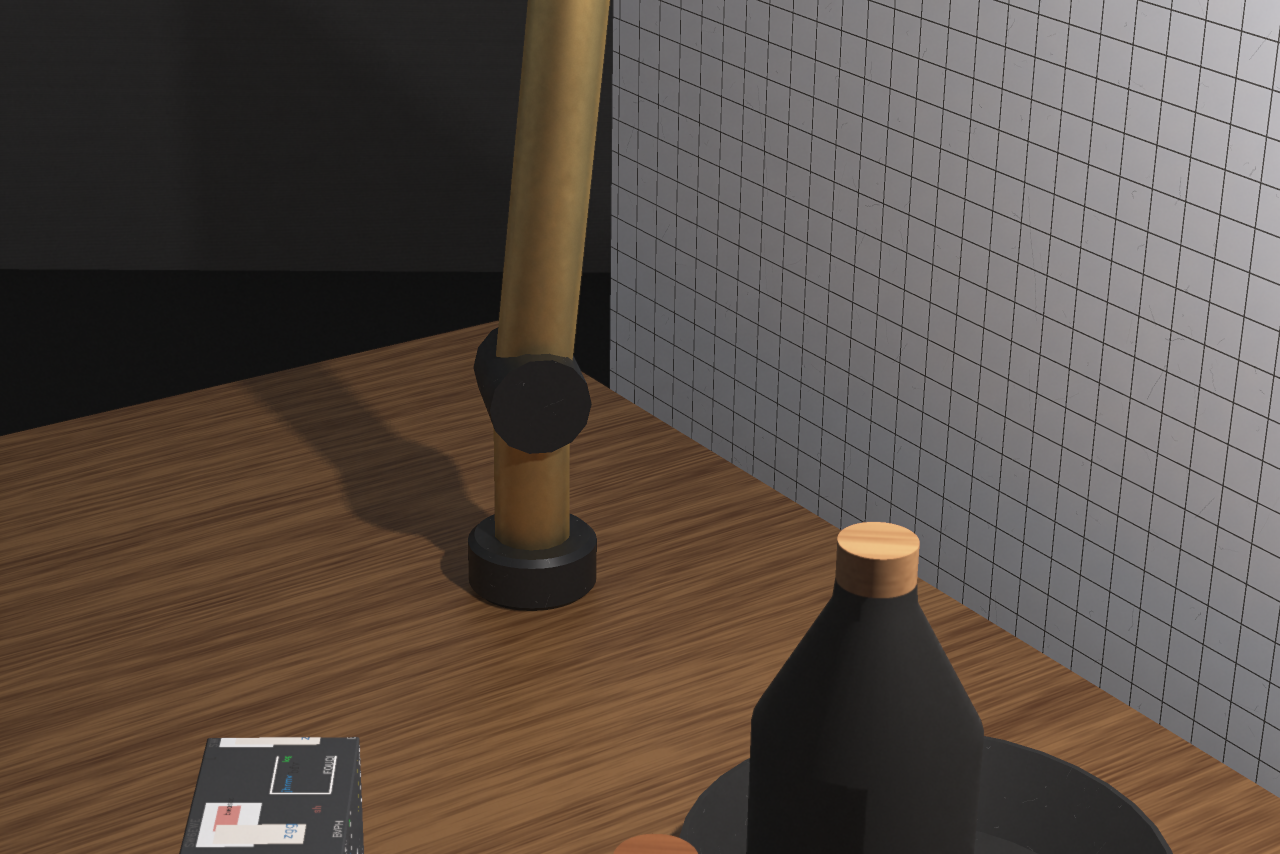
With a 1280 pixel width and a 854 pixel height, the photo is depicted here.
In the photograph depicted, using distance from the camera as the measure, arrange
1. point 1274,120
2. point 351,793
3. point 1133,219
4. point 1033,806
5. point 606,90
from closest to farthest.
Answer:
1. point 351,793
2. point 1033,806
3. point 1274,120
4. point 1133,219
5. point 606,90

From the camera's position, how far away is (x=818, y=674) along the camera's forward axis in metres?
0.894

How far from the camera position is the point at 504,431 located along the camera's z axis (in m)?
1.432

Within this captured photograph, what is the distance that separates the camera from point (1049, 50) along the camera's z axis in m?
1.489

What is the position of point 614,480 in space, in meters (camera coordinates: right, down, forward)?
(-0.017, 0.036, 1.651)

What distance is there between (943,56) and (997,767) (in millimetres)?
517

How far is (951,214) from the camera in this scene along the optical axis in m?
1.601

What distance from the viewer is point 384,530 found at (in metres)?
1.578

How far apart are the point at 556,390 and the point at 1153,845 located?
445 mm

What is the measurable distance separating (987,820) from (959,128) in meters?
0.506

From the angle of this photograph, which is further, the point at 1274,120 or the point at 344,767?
the point at 1274,120

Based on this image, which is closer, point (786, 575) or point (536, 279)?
point (536, 279)

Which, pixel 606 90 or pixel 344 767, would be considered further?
pixel 606 90

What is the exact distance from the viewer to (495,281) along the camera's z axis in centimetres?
451.7

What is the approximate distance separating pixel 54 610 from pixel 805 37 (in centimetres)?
64.2

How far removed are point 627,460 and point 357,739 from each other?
0.694m

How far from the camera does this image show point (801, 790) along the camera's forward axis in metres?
0.894

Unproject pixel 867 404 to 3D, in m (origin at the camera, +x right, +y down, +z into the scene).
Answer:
(0.161, -0.016, 1.725)

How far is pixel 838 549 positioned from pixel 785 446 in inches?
36.78

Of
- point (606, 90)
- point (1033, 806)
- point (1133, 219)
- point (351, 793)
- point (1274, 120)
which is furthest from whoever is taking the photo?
point (606, 90)

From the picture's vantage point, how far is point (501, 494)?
4.832 feet

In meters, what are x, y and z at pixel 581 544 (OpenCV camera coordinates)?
(-0.036, 0.072, 1.487)

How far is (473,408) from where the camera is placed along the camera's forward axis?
5.763 feet
